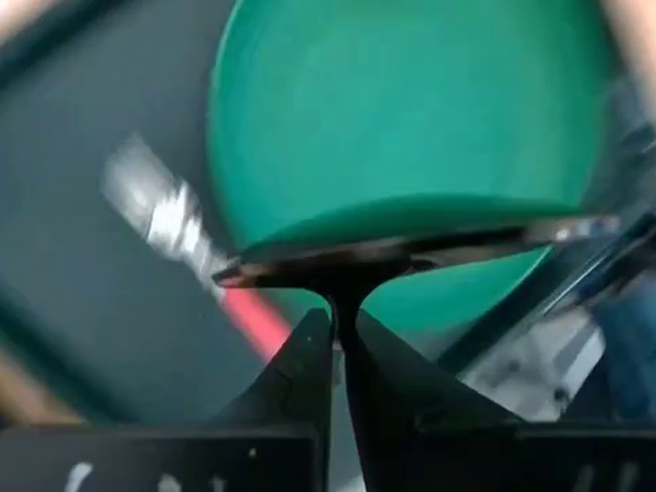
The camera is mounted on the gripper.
### Is the camera closer to the surface at 234,319 than to the surface at 123,200?
Nope

### From where this photo was taken, how far away is the fork located at 183,233?
Estimated at 0.273 m.

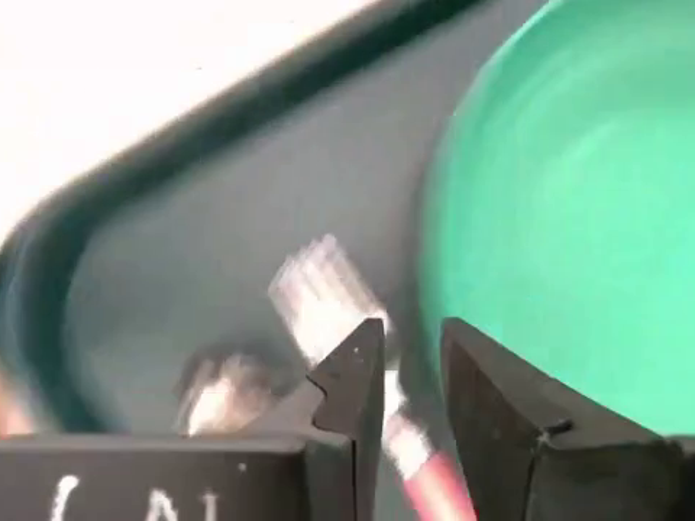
### Is the camera closer to the surface at 322,427 than to the surface at 558,214?
Yep

### From where this photo was taken, how far away is the surface at 540,469?
Estimated at 0.056 m.

